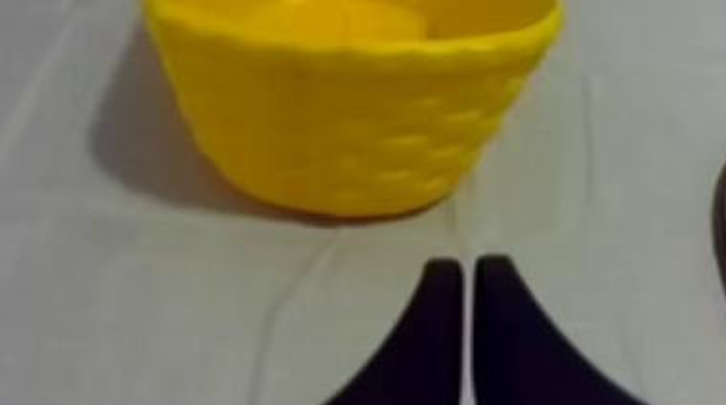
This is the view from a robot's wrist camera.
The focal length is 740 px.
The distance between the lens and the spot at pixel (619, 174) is 42.4 cm.
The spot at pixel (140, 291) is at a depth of 34.2 cm.
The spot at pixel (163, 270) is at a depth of 35.3 cm.
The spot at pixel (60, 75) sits 45.0 cm from the camera.
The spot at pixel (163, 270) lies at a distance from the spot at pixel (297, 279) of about 6.6 cm.
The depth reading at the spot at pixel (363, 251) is 37.1 cm.
